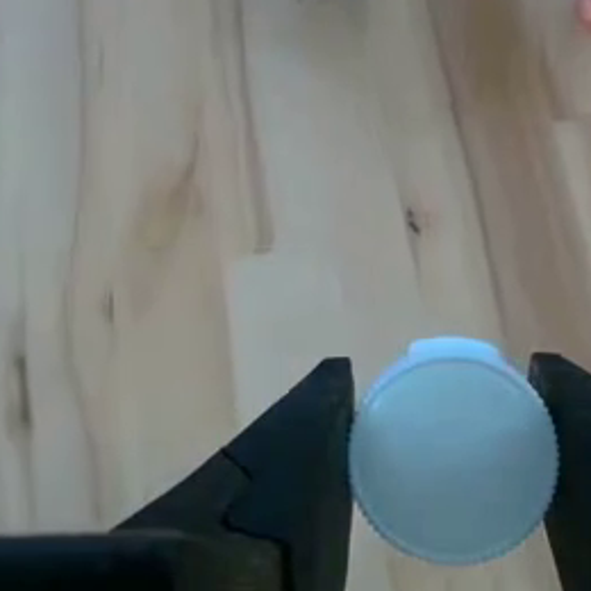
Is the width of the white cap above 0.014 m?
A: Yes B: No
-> A: Yes
